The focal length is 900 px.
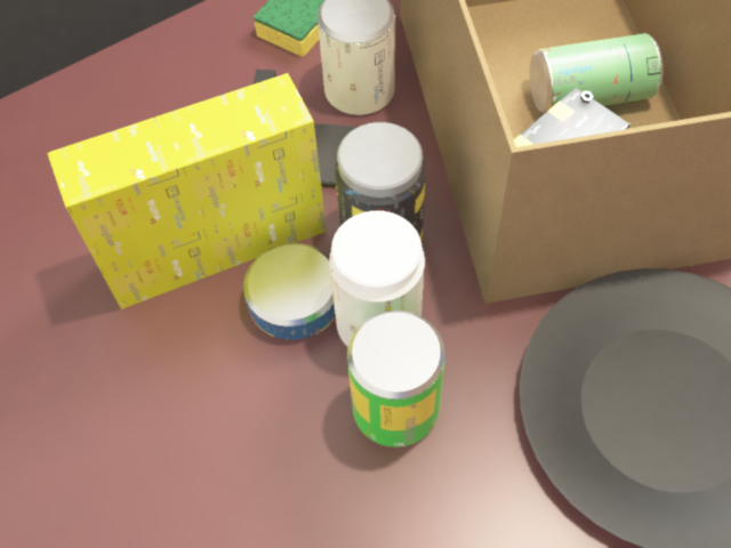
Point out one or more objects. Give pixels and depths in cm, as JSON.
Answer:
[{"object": "plate", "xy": [674, 411], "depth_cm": 75.4}, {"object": "jar", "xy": [380, 174], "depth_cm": 74.4}, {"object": "can", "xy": [358, 54], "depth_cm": 85.8}]

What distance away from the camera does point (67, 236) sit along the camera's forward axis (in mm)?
869

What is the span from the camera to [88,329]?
81.6 cm

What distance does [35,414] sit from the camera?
30.53 inches

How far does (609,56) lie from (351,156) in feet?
1.010

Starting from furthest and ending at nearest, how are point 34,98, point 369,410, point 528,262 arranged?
point 34,98 > point 528,262 > point 369,410

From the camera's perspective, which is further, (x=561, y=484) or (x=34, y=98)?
(x=34, y=98)

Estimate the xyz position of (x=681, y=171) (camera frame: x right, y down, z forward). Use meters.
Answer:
(0.248, -0.080, 0.691)

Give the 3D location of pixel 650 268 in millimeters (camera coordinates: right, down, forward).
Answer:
(261, -5, 809)

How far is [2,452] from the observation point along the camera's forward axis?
0.759m

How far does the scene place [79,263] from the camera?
853mm

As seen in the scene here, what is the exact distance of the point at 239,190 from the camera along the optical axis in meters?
0.757

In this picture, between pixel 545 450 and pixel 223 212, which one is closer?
pixel 545 450

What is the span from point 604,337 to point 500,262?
4.84 inches

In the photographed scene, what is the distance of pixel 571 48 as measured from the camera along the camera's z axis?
88.8 centimetres

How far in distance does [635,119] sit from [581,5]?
0.174 m

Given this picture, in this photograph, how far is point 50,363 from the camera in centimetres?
80.0

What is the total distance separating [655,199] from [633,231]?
0.148 feet
